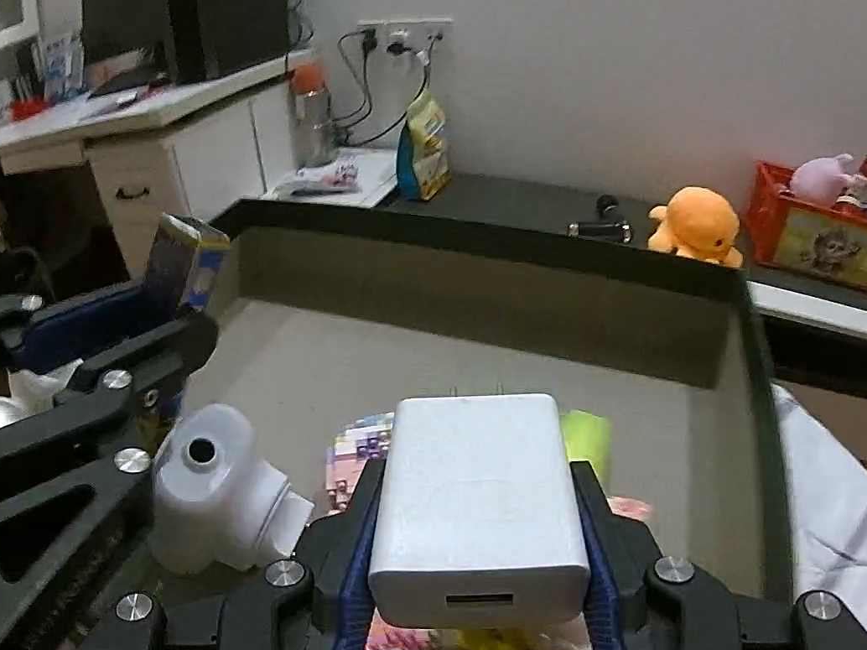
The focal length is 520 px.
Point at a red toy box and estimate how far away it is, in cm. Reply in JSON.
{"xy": [794, 234], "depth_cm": 87.2}
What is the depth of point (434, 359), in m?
0.251
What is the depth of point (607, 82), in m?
1.005
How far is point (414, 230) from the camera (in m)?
0.257
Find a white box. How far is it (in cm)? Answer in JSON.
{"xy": [477, 541], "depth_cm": 8.6}
